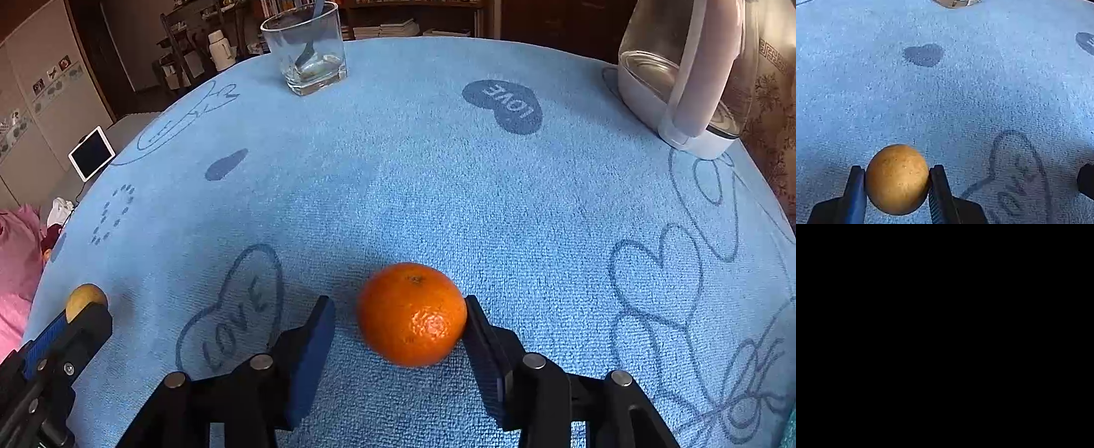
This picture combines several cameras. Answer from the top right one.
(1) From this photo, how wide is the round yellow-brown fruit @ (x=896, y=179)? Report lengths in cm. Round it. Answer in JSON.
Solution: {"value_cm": 2}
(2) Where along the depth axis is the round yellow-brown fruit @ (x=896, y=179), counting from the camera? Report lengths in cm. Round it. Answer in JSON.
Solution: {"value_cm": 11}
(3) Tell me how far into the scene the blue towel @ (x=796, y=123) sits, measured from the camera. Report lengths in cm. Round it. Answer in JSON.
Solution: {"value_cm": 18}
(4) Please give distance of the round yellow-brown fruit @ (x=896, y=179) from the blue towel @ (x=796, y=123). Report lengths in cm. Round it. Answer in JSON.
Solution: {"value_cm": 9}
